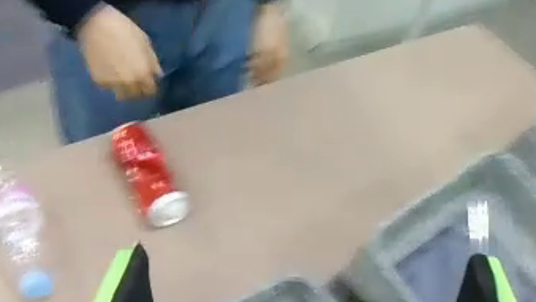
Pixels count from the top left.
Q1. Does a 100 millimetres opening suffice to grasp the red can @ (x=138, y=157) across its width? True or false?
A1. True.

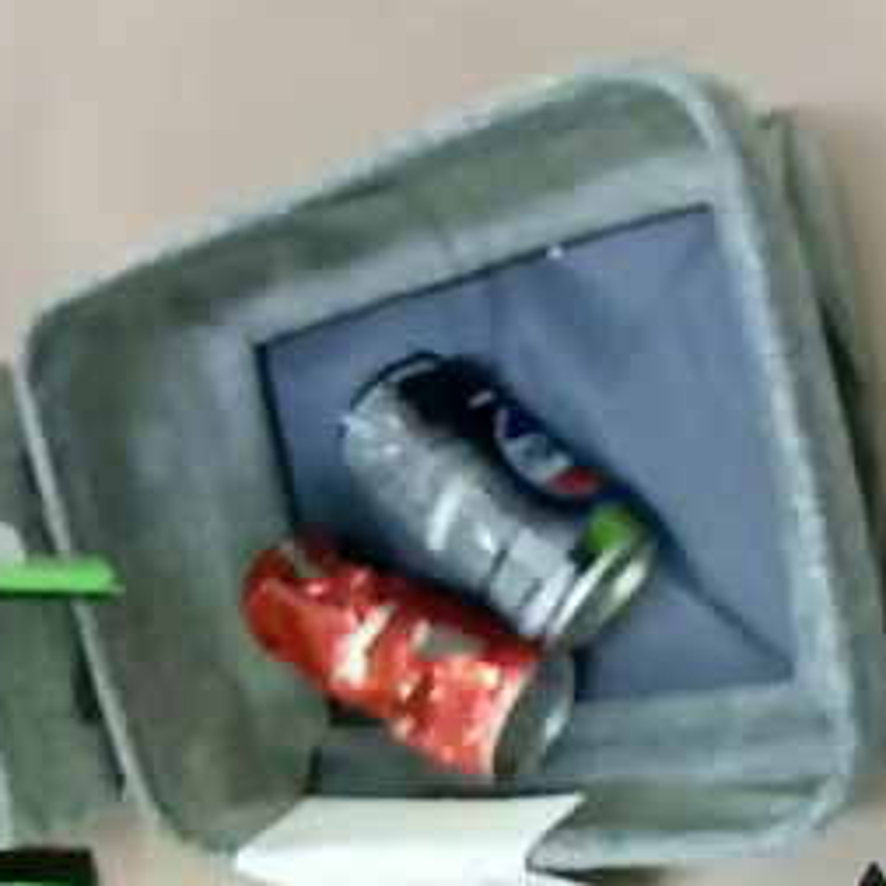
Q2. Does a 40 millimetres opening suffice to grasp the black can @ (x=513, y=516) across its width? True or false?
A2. False.

